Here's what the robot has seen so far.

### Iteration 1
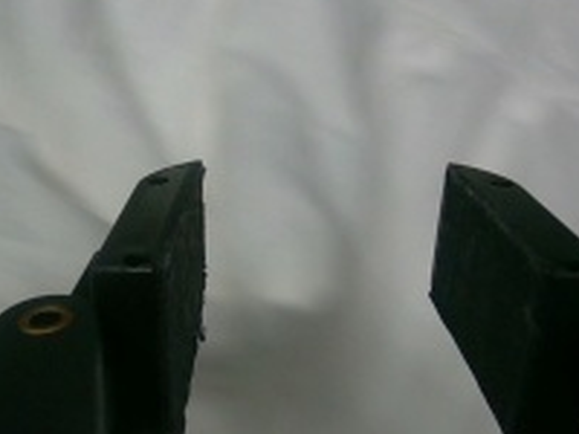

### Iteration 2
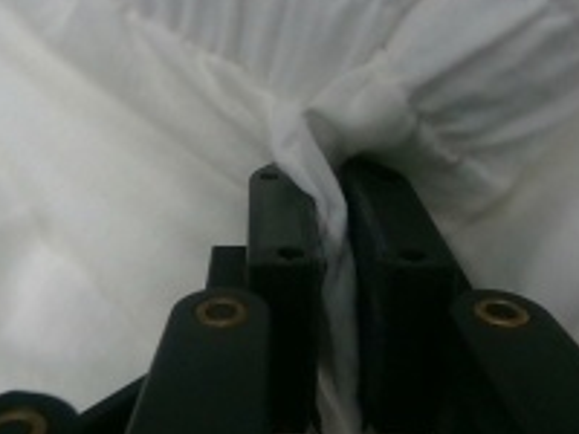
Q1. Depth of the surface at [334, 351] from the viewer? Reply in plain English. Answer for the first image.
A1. Close to 20.3 centimeters.

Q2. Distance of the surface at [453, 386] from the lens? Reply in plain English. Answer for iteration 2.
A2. Roughly 7.0 centimeters from the viewpoint.

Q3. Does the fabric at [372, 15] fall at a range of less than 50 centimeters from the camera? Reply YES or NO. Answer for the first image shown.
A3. YES.

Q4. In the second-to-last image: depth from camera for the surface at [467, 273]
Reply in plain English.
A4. The camera is 9.3 centimeters from the surface at [467, 273].

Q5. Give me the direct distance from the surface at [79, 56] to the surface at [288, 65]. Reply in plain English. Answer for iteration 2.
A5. Around 5.1 centimeters.

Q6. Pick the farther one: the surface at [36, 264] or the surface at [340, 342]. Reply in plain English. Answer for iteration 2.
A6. The surface at [36, 264] is more distant.

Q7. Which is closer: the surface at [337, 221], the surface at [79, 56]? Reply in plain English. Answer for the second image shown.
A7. The surface at [337, 221], I think.

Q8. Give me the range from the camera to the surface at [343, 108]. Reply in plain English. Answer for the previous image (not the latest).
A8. Looks like 26.5 centimeters.

